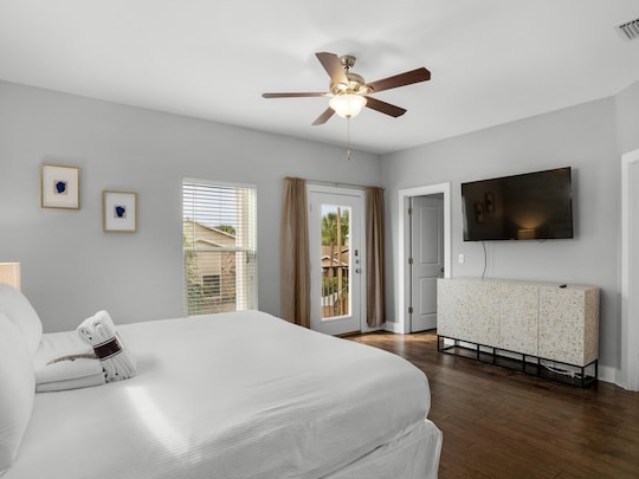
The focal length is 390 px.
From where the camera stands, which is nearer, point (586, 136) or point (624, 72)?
point (624, 72)

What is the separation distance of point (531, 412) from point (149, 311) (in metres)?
3.60

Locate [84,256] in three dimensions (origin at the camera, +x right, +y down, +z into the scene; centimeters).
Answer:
(-218, 16, 369)

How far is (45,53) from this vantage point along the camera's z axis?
9.62 feet

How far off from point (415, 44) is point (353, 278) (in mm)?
3534

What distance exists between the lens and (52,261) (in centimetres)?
355

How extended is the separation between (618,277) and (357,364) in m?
3.07

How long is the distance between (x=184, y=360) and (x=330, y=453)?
93 centimetres

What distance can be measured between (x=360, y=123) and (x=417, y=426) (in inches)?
135

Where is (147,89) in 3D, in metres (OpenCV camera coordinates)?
(-1.53, -1.34, 3.54)

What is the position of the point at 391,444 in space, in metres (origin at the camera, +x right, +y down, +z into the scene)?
(0.33, 0.95, 1.76)

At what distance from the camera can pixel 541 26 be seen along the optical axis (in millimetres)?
2444

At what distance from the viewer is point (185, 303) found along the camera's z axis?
422cm

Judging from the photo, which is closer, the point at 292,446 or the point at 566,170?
the point at 292,446

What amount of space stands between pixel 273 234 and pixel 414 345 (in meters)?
2.33

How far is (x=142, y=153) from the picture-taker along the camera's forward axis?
13.1 ft

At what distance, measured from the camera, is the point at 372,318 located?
5.76 meters

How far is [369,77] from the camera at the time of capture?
3256 mm

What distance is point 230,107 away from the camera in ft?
13.0

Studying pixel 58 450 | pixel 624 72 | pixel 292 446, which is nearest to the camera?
pixel 58 450

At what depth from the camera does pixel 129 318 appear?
388 cm

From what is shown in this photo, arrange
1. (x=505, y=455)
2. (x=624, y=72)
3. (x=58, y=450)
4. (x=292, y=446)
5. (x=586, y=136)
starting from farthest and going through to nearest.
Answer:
(x=586, y=136)
(x=624, y=72)
(x=505, y=455)
(x=292, y=446)
(x=58, y=450)
